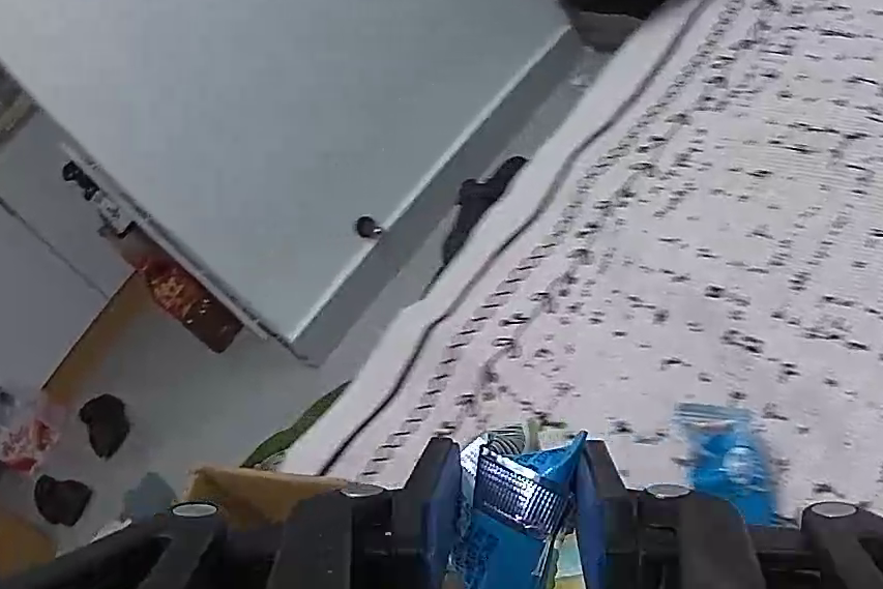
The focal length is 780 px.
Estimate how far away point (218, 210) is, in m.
1.331
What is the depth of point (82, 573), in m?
0.072
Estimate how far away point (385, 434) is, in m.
0.467
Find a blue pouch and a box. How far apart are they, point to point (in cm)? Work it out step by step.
Blue pouch: pixel (731, 464), depth ≈ 28.2 cm
Box: pixel (249, 484), depth ≈ 37.1 cm
Gap in the image plane ≈ 22.2 cm
Depth gap = 37.1 - 28.2 = 8.9 cm
Distance = √(gap in the image plane² + depth gap²) = √(22.2² + 8.9²) = 23.9 cm
